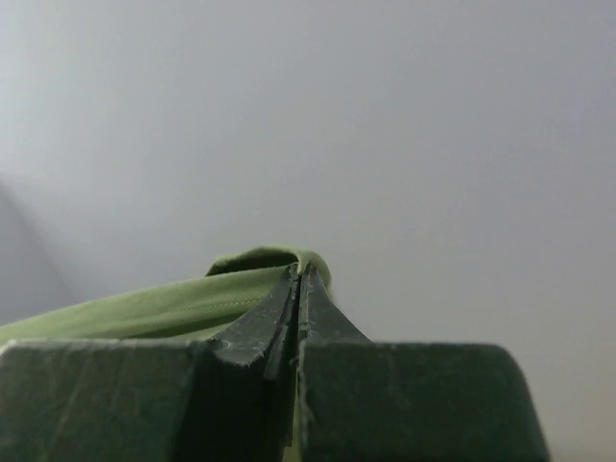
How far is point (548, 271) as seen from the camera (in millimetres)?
444

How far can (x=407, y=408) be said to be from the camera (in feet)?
0.10

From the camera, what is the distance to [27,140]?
2.118 feet

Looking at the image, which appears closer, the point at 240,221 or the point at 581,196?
the point at 581,196

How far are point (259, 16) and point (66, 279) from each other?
67.6cm

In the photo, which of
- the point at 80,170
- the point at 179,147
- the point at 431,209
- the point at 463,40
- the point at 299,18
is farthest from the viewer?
the point at 80,170

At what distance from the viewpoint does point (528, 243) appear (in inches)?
17.26

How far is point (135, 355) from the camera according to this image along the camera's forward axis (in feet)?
0.11

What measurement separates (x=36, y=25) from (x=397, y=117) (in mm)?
526

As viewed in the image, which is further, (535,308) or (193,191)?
(193,191)

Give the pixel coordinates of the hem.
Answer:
[145, 308]

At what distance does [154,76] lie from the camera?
0.51 m

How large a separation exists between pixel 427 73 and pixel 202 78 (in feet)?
0.92

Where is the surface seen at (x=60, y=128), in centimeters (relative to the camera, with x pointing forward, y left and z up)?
(60.6, 41.4, 16.3)

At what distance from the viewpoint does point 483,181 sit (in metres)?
0.43

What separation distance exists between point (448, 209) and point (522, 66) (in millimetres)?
166

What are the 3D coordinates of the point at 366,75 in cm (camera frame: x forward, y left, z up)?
(42.0, -5.6, 17.1)

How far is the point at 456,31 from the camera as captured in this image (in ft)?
1.23
